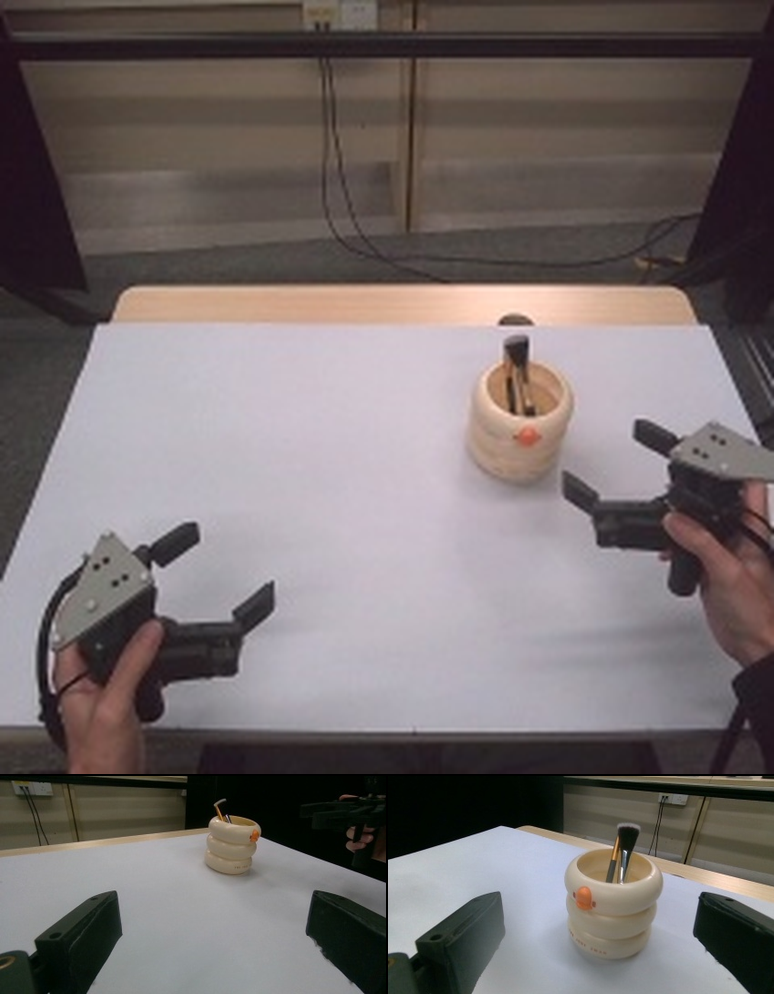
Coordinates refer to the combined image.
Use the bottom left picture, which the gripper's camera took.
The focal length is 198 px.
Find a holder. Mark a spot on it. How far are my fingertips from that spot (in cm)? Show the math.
Where the fingertips would meet: pixel (209, 898), depth ≈ 11.4 cm
Holder: pixel (233, 844), depth ≈ 36.6 cm
Forward = object depth − fingertip depth = 36.6 − 11.4 = 25.2 cm
Right of the fingertips ≈ 6.5 cm
Down from the fingertips ≈ -8.3 cm
Total distance = √(forward² + right² + down²) = √(25.2² + 6.5² + (-8.3)²) = 27.3 cm
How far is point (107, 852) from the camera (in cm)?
42.0
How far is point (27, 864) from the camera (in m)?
0.339
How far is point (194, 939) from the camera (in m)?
0.240
